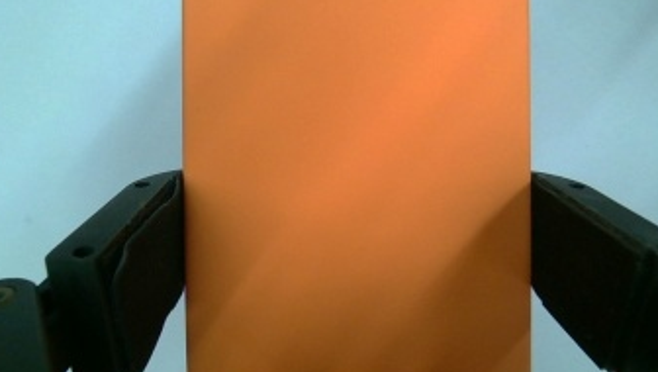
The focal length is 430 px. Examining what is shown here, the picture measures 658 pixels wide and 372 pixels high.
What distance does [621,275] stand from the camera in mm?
64

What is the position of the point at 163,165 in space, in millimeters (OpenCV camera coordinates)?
(-78, -10, 201)

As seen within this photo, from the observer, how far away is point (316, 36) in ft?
0.278

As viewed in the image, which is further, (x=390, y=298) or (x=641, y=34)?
(x=641, y=34)

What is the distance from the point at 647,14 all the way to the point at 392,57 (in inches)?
8.16

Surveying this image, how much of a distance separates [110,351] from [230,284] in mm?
25

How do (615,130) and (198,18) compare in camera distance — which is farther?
(615,130)

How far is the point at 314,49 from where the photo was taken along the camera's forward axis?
0.085 m

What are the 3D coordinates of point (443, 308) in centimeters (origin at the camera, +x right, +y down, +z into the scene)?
(2.3, 2.5, 8.6)

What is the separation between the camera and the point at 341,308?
8.5cm

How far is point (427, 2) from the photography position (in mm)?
86

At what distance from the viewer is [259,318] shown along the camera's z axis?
8.4 centimetres

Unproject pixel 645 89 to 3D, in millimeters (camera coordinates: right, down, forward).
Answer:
(159, -49, 214)

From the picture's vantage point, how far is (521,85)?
0.087m

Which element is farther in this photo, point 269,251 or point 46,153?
point 46,153

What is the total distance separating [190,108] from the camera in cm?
8.5

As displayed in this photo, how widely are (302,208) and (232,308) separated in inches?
0.96

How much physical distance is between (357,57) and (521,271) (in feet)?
0.182

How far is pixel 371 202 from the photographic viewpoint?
85 millimetres

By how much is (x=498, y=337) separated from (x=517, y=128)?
4.3 cm

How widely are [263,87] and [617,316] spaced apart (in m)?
0.073
